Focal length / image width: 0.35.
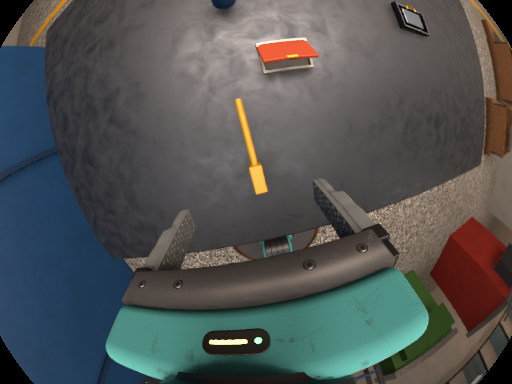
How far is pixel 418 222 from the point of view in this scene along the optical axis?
5.531 feet

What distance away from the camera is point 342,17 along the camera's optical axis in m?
0.261

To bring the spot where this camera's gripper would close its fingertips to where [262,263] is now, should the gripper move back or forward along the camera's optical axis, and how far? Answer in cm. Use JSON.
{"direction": "back", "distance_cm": 9.1}

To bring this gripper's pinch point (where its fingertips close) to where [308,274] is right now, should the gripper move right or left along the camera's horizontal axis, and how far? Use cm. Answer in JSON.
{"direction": "right", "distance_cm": 2.1}

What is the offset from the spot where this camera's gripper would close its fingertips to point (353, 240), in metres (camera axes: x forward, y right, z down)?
(-0.094, 0.041, 0.007)

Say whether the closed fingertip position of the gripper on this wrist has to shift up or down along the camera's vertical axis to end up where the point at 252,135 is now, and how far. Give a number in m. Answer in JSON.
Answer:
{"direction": "up", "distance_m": 0.145}

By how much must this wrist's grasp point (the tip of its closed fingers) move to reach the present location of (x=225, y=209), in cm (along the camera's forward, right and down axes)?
(33.7, -8.1, 3.8)

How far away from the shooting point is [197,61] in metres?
0.321

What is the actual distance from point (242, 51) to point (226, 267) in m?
0.434

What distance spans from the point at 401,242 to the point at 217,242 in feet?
8.390

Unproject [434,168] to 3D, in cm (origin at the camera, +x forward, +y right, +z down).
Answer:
(45.0, 72.2, -9.5)

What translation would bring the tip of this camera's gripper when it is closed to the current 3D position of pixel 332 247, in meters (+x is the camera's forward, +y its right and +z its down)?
(-0.093, 0.032, 0.009)

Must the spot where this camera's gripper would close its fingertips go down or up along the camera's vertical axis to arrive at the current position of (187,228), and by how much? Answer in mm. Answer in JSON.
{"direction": "down", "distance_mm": 19}

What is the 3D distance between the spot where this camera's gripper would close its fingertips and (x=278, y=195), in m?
0.330

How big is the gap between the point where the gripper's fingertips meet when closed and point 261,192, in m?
0.276

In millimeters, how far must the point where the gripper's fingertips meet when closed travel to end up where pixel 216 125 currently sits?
306

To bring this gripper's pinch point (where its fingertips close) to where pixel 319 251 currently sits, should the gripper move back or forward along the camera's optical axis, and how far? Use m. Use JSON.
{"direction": "back", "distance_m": 0.093}

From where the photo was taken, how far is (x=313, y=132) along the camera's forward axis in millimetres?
405

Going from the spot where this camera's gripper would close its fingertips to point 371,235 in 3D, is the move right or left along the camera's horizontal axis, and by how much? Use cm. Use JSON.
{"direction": "right", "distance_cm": 4.9}

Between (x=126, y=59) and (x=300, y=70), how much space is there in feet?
1.517
